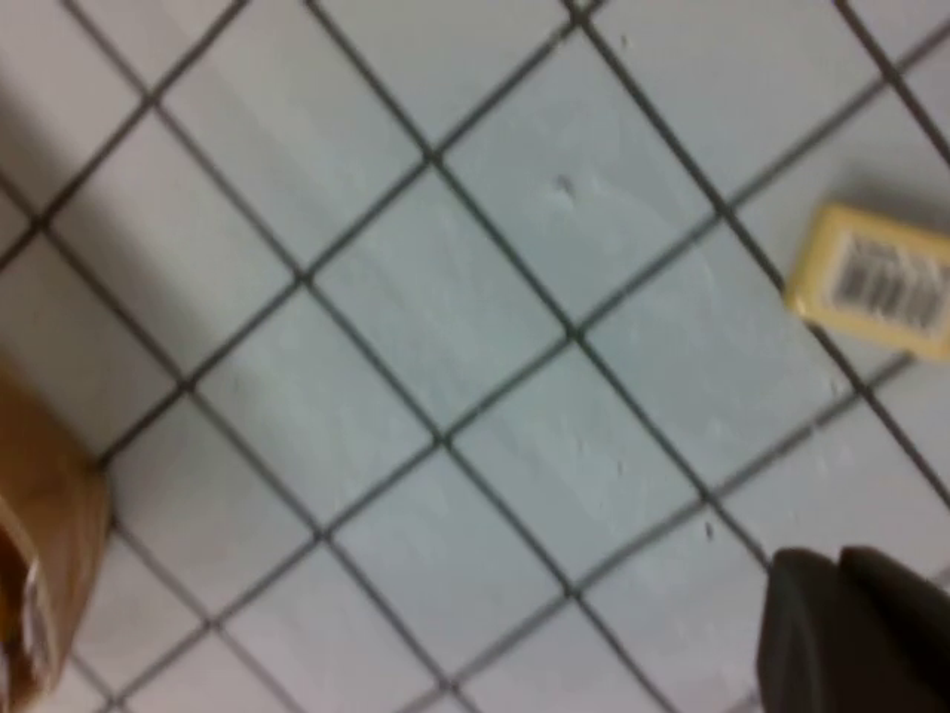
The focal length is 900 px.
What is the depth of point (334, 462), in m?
0.228
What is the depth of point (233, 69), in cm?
20.3
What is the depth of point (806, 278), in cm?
20.4
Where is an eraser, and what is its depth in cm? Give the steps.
Pixel: (875, 284)
Endpoints: (863, 337), (898, 221)
Size in pixels = sqrt((898 - 863)**2 + (337 - 221)**2) = 121 px
Actual size ~ 2.7 cm
Distance from the camera = focal length * actual size / size in pixels = 900 * 2.7 / 121 = 20.1 cm
